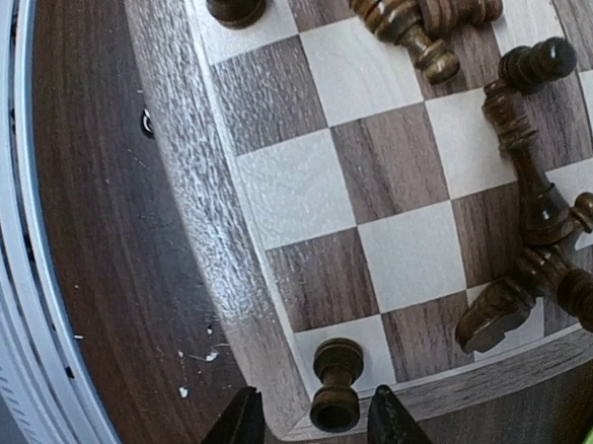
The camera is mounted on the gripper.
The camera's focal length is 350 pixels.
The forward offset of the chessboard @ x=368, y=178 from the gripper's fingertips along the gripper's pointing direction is 3.3 centimetres.
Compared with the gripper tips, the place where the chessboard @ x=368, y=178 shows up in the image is higher.
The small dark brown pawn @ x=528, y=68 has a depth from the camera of 7.3 centimetres.
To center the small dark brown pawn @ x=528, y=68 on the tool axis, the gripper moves 5.7 centimetres right and 9.4 centimetres up.
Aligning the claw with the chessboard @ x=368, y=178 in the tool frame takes 1.6 centimetres right and 5.7 centimetres up.
